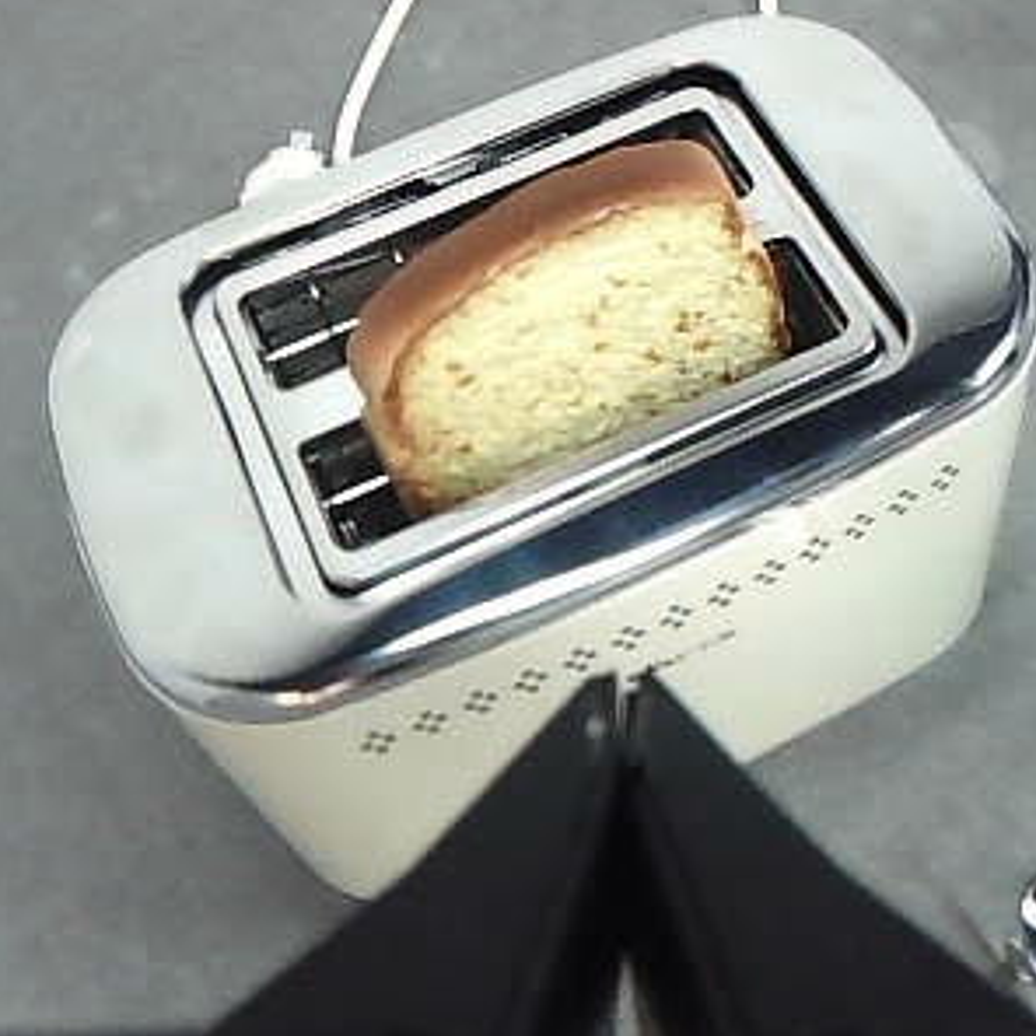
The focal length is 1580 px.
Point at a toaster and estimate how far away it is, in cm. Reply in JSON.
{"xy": [778, 544], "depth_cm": 38.8}
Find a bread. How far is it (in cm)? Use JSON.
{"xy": [607, 295], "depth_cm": 37.7}
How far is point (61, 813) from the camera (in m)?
0.541
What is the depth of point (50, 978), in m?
0.512
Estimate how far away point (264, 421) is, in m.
0.395
